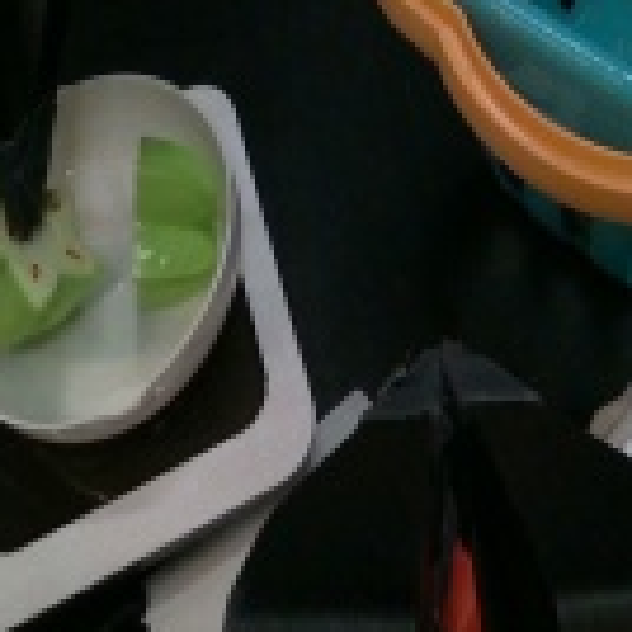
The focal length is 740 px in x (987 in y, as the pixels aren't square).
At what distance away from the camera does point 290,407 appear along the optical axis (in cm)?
28.6

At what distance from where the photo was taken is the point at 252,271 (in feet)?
1.014

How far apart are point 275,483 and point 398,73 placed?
0.652ft

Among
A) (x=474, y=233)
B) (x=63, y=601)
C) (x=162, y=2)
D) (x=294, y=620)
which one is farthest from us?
(x=162, y=2)

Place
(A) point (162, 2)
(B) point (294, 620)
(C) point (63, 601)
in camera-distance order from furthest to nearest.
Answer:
(A) point (162, 2)
(C) point (63, 601)
(B) point (294, 620)

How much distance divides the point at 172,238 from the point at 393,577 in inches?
9.96

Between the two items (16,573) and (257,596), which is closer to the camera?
(257,596)

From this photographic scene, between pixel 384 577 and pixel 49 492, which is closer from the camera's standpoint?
pixel 384 577

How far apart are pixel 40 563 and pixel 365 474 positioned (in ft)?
0.720

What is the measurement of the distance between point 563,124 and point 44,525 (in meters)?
0.218

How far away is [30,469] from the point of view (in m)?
0.304

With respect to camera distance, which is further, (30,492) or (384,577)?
(30,492)

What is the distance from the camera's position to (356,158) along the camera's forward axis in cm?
38.1

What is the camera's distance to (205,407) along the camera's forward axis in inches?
11.60

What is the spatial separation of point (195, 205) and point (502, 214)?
0.467 feet

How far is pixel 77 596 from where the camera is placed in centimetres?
28.0

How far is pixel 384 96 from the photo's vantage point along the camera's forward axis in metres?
0.394

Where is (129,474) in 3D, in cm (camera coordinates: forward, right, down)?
(29.3, -7.0, 4.5)

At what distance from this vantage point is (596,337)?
0.311 m

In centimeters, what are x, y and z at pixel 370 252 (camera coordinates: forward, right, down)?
(35.5, 2.7, -2.3)

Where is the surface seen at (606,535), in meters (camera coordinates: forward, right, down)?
(0.077, 0.031, 0.018)

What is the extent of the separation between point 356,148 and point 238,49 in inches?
3.76

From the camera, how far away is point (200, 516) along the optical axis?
0.279 metres
